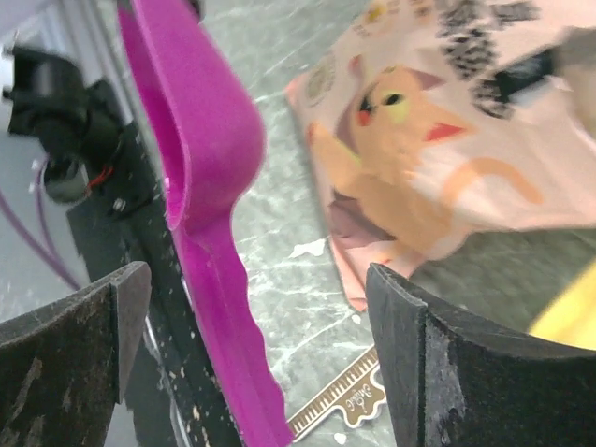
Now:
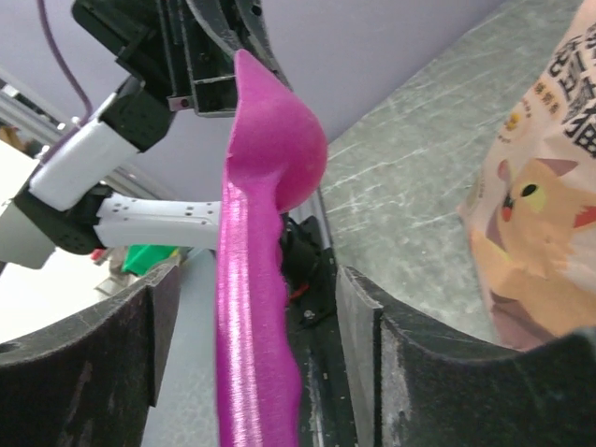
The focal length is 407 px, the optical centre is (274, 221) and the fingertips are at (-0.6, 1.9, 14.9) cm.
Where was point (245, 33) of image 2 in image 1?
out of view
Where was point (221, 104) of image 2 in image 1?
out of view
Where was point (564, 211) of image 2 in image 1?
[420, 125]
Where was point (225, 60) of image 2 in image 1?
out of view
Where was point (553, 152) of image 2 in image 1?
[424, 65]
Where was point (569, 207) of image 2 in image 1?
[425, 121]
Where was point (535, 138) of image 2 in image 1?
[398, 41]
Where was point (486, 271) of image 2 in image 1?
[328, 169]
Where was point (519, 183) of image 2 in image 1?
[383, 89]
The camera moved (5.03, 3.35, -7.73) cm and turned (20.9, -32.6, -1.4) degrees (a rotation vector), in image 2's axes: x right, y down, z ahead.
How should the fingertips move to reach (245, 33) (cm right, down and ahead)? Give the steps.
In image 1: out of view, so can't triangulate
Depth by eye ≈ 25.8 cm
Right of the camera = (x − centre x) × depth / focal length = (245 − 274) × 25.8 / 407 = -1.8 cm
Down from the camera = (y − centre y) × depth / focal length = (33 − 221) × 25.8 / 407 = -11.9 cm
From the fingertips = (right, down, depth) − fingertips = (-1.8, -11.9, 25.8) − (-0.6, 1.9, 14.9) = (-1.2, -13.8, 10.9) cm
Between the fingers? no
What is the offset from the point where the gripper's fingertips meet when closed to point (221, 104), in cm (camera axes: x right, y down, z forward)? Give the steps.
In image 1: out of view, so can't triangulate
Depth by eye ≈ 28.1 cm
Right of the camera = (x − centre x) × depth / focal length = (221 − 274) × 28.1 / 407 = -3.7 cm
Down from the camera = (y − centre y) × depth / focal length = (104 − 221) × 28.1 / 407 = -8.1 cm
From the fingertips = (right, down, depth) − fingertips = (-3.7, -8.1, 28.1) − (-0.6, 1.9, 14.9) = (-3.1, -10.0, 13.2) cm
Between the fingers? no
